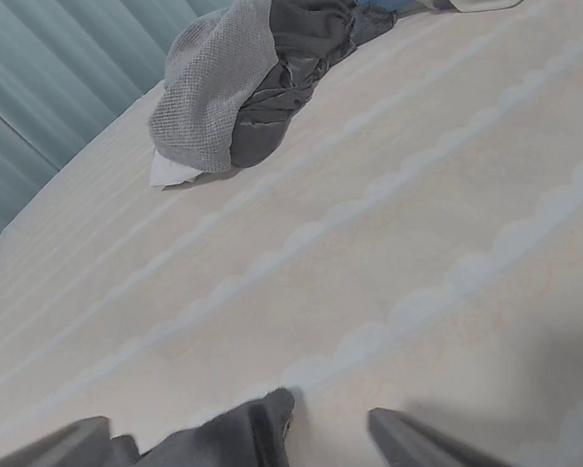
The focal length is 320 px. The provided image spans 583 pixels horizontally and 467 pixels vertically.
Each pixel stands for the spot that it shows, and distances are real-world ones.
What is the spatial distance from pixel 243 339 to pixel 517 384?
12.8 cm

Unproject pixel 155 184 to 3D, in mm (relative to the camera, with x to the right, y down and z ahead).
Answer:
(-147, -56, 328)

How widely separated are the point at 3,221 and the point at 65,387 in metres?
1.806

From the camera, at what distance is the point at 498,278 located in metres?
0.127

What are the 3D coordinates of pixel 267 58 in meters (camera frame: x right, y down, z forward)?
(-0.019, -0.171, 0.295)

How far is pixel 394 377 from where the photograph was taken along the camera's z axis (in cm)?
12.1

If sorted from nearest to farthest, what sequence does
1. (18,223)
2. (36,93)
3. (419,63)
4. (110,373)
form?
(110,373)
(419,63)
(18,223)
(36,93)

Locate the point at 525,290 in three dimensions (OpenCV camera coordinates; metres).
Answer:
(0.097, 0.021, 0.118)

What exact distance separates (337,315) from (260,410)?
0.058 metres

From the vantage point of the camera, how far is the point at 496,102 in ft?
0.627

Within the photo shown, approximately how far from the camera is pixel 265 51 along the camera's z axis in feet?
0.953

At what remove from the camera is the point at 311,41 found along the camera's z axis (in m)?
0.317

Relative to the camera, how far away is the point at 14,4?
2.791 feet

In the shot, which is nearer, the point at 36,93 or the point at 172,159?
the point at 172,159

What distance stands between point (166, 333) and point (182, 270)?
0.173ft

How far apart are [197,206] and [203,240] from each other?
0.175 feet

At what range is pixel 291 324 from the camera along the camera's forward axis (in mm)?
159

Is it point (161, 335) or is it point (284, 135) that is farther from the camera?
point (284, 135)

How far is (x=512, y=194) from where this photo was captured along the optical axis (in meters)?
0.148

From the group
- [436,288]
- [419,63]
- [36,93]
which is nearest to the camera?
[436,288]

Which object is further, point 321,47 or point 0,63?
point 0,63

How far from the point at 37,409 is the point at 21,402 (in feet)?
0.151

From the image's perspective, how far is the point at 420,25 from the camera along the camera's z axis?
0.316m
